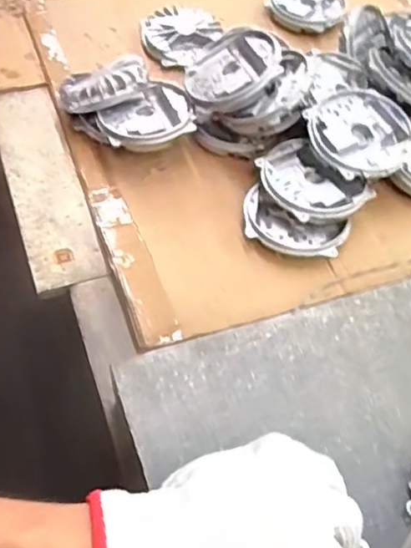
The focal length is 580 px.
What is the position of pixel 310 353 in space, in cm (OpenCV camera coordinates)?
(8.4, 6.4, 46.5)

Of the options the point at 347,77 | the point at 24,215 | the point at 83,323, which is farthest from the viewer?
the point at 347,77

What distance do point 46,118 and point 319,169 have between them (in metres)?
0.344

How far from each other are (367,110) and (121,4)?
414 mm

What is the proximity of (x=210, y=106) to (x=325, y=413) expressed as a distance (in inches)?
14.53

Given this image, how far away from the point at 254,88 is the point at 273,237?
0.163 meters

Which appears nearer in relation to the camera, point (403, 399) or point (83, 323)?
point (403, 399)

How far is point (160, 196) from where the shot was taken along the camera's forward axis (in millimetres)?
643

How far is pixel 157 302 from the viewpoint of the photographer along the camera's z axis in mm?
552

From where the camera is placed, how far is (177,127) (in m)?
0.639

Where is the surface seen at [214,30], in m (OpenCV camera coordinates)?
(0.011, -0.329, 0.808)

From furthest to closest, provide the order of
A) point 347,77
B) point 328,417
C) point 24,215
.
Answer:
point 347,77 > point 24,215 > point 328,417

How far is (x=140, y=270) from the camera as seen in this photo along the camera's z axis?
572 mm

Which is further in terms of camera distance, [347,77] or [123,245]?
[347,77]

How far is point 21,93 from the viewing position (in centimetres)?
75.1

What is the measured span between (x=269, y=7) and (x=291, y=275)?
0.469 metres

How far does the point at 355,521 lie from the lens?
32.1 cm

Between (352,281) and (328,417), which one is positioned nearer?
(328,417)

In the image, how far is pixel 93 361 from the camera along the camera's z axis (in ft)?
1.733

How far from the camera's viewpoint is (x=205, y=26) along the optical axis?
0.809 m

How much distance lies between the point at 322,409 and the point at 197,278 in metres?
0.216

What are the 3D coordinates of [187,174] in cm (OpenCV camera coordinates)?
(-2.1, -11.2, 66.3)

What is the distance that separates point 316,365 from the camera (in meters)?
0.459
